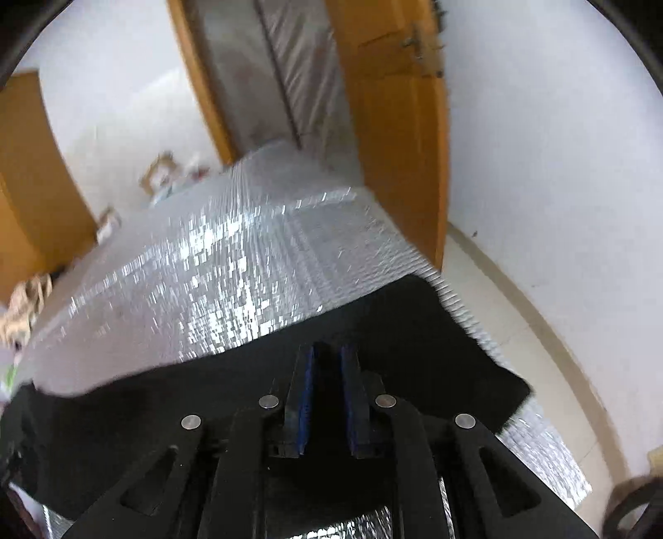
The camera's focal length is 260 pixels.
From the lens, the surface at (x=323, y=107) is about 133 cm away.
From the lens, the surface at (x=365, y=112) is about 113 cm away.
From the lens, the surface at (x=237, y=120) is about 124 cm away.
From the lens, the surface at (x=339, y=197) is about 29 cm away.
From the lens, the surface at (x=269, y=155) is about 49 cm away.
From the lens, the surface at (x=141, y=258) is about 32 cm away.
The distance separating the surface at (x=269, y=155) and the surface at (x=141, y=258) is roughly 34 cm.
Measured from the camera, the surface at (x=128, y=287) is 28 cm away.
